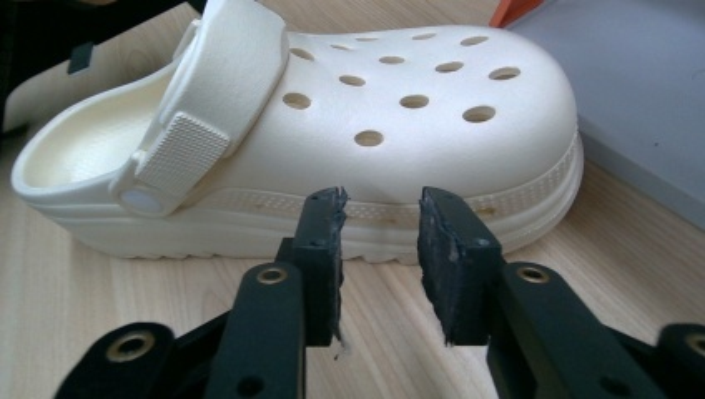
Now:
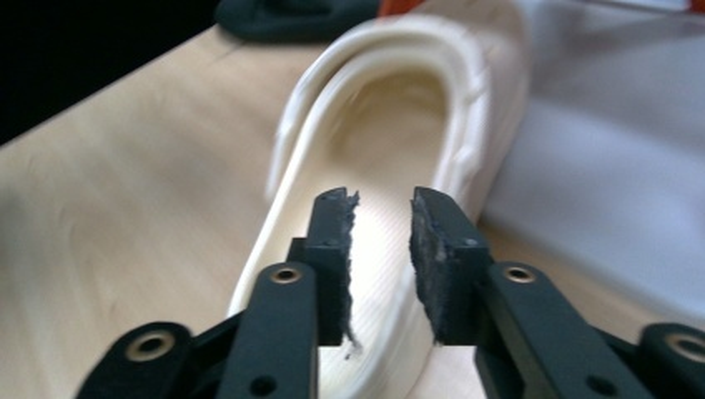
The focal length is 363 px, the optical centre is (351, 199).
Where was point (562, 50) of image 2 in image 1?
out of view
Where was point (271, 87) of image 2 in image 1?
[384, 0]
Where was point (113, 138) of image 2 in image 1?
hidden
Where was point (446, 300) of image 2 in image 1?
on the gripper
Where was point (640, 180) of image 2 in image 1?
out of view
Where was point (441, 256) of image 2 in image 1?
on the gripper
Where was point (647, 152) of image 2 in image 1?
out of view
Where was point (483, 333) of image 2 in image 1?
on the gripper
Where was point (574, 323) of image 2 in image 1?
on the gripper
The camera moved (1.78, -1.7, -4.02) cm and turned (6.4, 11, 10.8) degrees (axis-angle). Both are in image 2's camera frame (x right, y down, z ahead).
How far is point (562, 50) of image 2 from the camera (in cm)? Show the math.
Match in image 1: out of view, so can't triangulate
Depth by eye ~ 28.4 cm
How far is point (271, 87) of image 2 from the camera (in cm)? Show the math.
Match in image 1: (384, 0)
Lens distortion: small
Corrected for the turn = (384, 0) rotated by (-6.4, -11, -10.8) degrees = (282, 52)
Parallax in y = 52 - 87 = -35 px
Pixels from centre = 52 - 199 = -147 px
Depth = (focal length * move down - pixels from centre * move ahead) / parallax = (363 * (-1.7) - (-147) * (-4.02)) / (-35) = (-617.1 - 590.94) / (-35) = -1208.04 / (-35) = 34.5 cm
